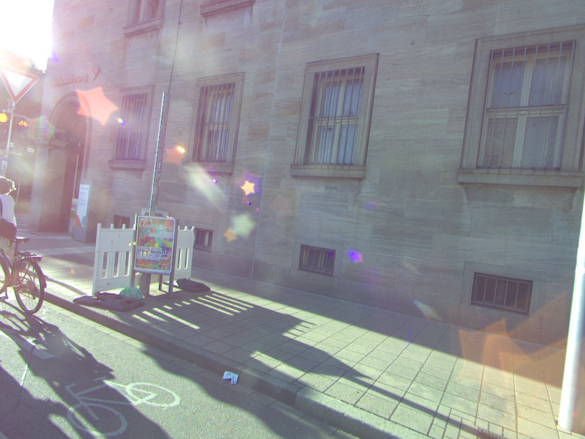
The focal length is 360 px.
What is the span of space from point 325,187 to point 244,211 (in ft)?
7.05

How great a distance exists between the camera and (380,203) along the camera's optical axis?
6.99 meters

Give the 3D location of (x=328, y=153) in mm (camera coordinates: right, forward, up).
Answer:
(777, 7940, 1387)

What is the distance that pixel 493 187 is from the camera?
6.00m

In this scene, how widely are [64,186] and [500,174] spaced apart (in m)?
15.0

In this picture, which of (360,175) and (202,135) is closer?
(360,175)

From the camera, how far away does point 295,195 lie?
26.0ft

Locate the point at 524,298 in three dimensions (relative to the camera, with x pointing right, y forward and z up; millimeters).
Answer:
(3719, 5850, -1219)

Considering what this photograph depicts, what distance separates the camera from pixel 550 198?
568 cm

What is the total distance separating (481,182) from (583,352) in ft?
9.14

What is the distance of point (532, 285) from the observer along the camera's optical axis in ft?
18.9

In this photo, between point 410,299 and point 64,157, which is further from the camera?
point 64,157

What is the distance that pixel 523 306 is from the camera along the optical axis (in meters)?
5.86

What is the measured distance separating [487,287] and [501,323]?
575 millimetres

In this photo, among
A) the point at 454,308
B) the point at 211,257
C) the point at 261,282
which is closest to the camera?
the point at 454,308

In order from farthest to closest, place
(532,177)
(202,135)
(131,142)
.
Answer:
(131,142) → (202,135) → (532,177)

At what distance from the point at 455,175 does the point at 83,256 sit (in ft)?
29.2

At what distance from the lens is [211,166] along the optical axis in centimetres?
907

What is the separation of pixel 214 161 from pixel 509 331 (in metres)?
7.12

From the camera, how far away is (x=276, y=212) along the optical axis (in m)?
8.15

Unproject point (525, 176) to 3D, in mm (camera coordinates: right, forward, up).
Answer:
(3648, 5751, 650)

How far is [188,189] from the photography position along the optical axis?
31.5 feet

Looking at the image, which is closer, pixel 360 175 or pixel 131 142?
pixel 360 175
